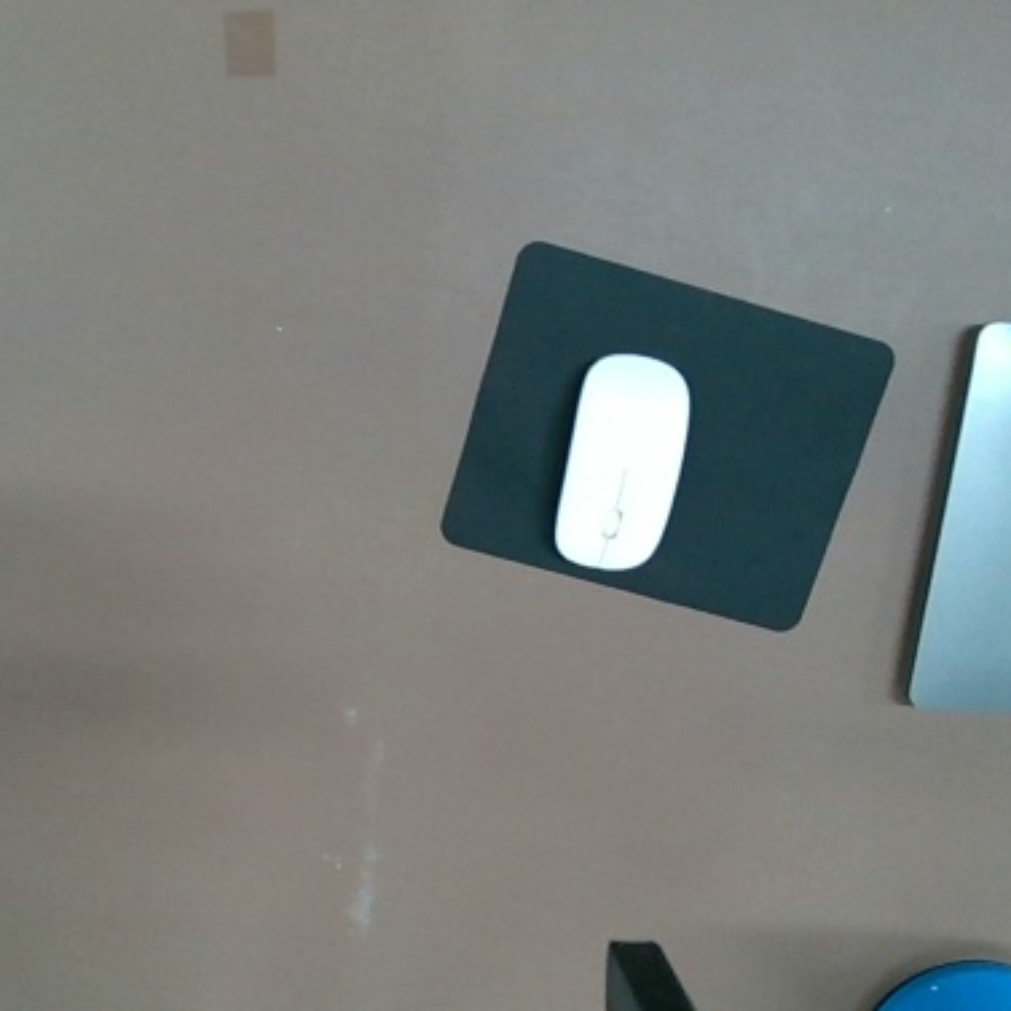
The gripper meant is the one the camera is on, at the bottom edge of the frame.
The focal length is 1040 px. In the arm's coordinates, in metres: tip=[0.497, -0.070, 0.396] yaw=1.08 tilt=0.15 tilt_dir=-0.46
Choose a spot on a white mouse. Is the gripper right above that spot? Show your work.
White mouse: at (634, 406)
Where the gripper would land: (347, 507)
Gap right in the image ≈ 0.146 m
Gap up in the image ≈ 0.053 m
Image right, in the arm's axes = (cos(yaw), sin(yaw)) = (cos(1.08), sin(1.08)) = (0.471, 0.882)
Image up, in the arm's axes = (-sin(yaw), cos(yaw)) = (-0.882, 0.471)
Move = gap right × image right + gap up × image up = 0.146 × (0.471, 0.882) + 0.053 × (-0.882, 0.471) = (0.022, 0.154) m
Target = tip + move = (0.497, -0.070) + (0.022, 0.154) = (0.519, 0.084) m
Distance to move = √(0.022² + 0.154²) = 0.156 m
Lined up (within 0.02 m)? 0.156 ≥ 0.02, so no
